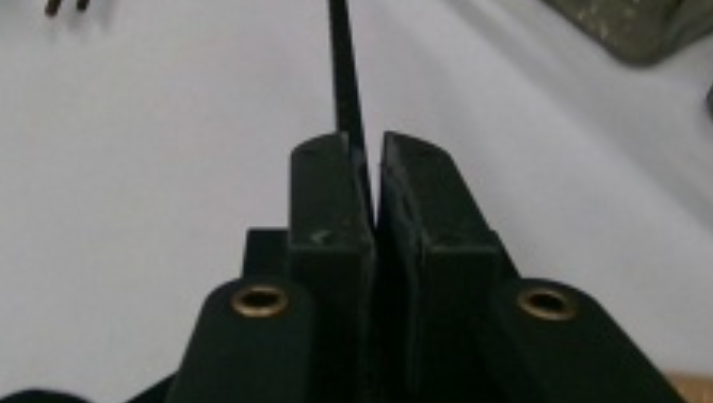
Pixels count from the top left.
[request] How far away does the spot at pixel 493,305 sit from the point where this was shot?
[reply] 7.1 centimeters
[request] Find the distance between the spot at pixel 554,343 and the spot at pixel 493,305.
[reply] 0.7 centimeters
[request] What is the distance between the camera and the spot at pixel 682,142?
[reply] 22.9 centimeters
